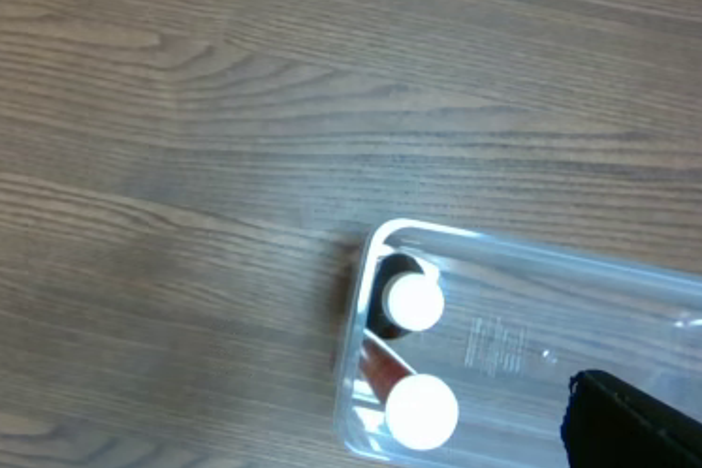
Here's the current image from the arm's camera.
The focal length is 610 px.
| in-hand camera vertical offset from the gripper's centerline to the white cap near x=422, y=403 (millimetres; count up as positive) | -150 |
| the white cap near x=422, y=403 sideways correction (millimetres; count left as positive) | -71 |
